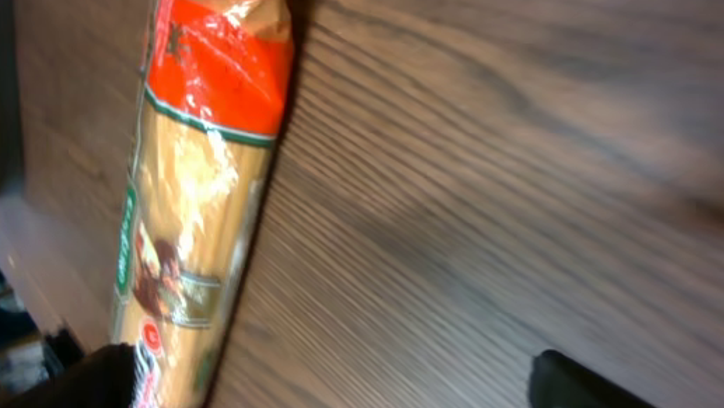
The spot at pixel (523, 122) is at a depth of 5.5 inches.
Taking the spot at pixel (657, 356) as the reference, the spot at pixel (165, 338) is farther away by 4.0 inches.
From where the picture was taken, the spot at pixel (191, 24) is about 6.4 inches away.
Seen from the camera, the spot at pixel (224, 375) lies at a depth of 10.4 inches.
